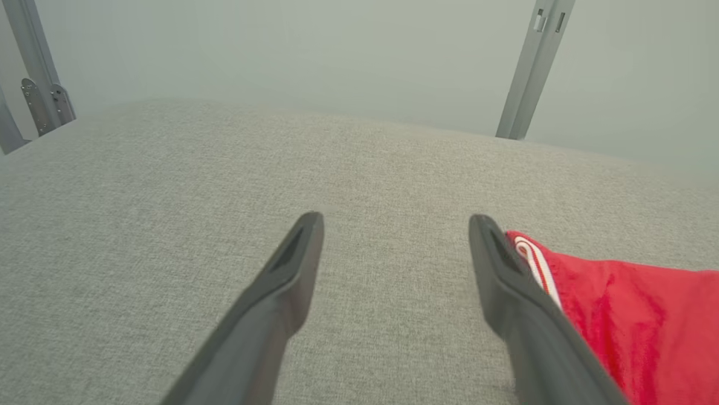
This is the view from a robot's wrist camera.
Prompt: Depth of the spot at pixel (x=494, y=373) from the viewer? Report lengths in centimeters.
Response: 19.2 centimeters

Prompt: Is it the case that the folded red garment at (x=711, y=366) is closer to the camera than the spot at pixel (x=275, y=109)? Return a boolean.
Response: True

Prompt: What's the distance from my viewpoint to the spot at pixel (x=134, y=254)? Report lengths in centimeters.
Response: 24.3 centimeters

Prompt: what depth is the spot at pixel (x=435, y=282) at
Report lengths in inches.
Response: 9.3 inches

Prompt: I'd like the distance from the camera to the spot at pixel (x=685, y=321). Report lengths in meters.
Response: 0.187 meters

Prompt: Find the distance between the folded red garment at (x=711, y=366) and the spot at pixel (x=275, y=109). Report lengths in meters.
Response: 0.466 meters

